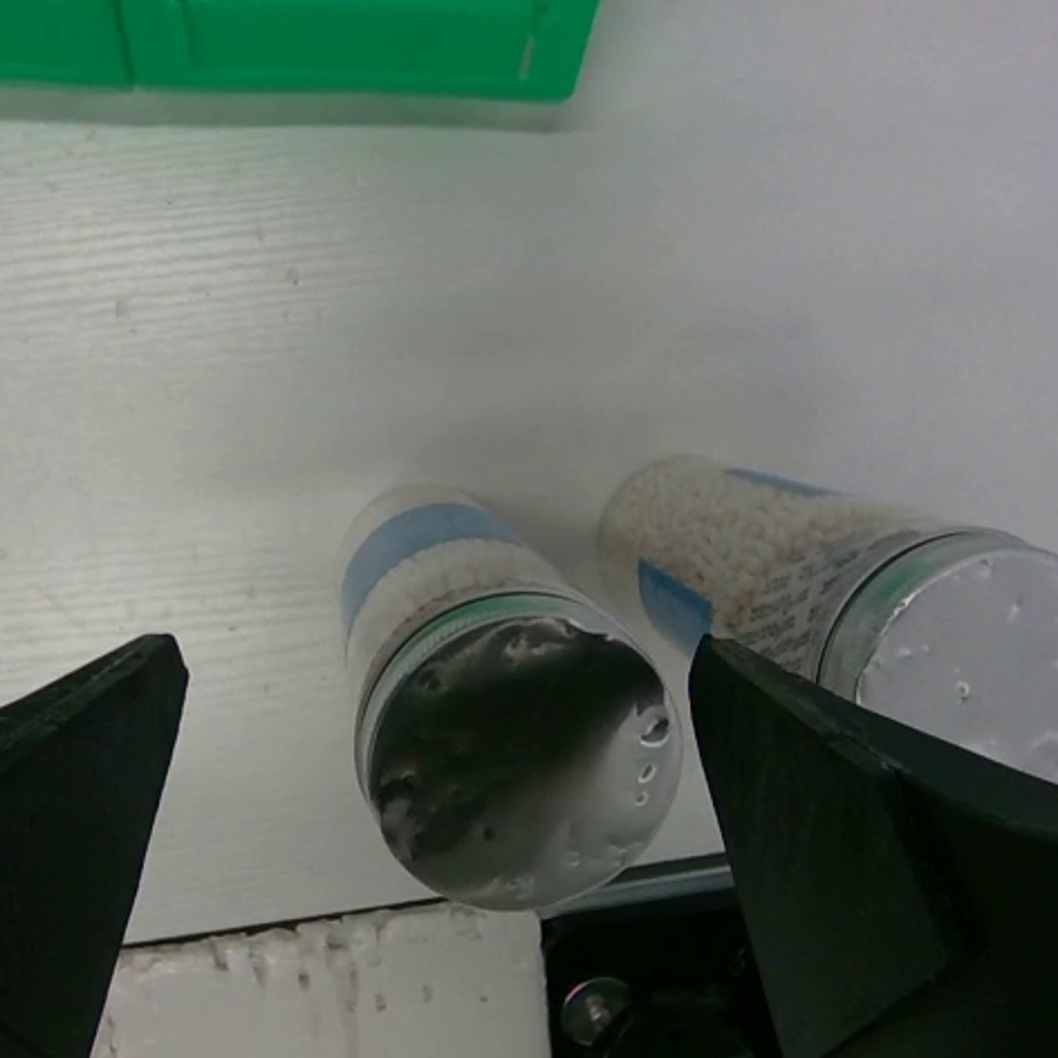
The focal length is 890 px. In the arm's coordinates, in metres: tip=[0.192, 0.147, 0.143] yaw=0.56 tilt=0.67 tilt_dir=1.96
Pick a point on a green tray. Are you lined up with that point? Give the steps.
Green tray: pixel (516, 50)
Where the gripper would land if lowered straight down: (430, 654)
Offset right in the image ≈ 0.037 m
Offset up in the image ≈ 0.130 m
Image right, in the arm's axes = (cos(yaw), sin(yaw)) = (cos(0.56), sin(0.56)) = (0.847, 0.531)
Image up, in the arm's axes = (-sin(yaw), cos(yaw)) = (-0.531, 0.847)
Move = offset right · image right + offset up · image up = 0.037 · (0.847, 0.531) + 0.130 · (-0.531, 0.847) = (-0.038, 0.130) m
New position = tip + move = (0.192, 0.147) + (-0.038, 0.130) = (0.154, 0.277) m
Distance to move = √((-0.038)² + 0.130²) = 0.135 m
Lined up (within 0.02 m)? 0.135 ≥ 0.02, so no
